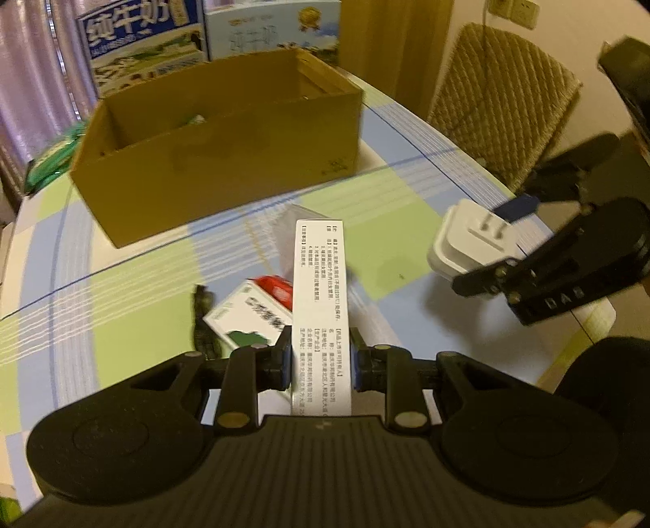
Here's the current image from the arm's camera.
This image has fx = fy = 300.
Q1. How far apart, point to point, are the surface at [269, 70] and the surface at [466, 243]? Roughly is fine.
A1. 42 cm

Q2. What's the camera's distance to the surface at [466, 243]? Roughly is fine.
A2. 20 cm

Q3. How far is the surface at [187, 400] from where the picture was taken? Roughly is fine.
A3. 7 cm

Q4. distance from camera to the surface at [250, 160]? Roughly is fine.
A4. 32 cm

Q5. depth check: the surface at [267, 270] beyond the surface at [404, 202]?
A5. No

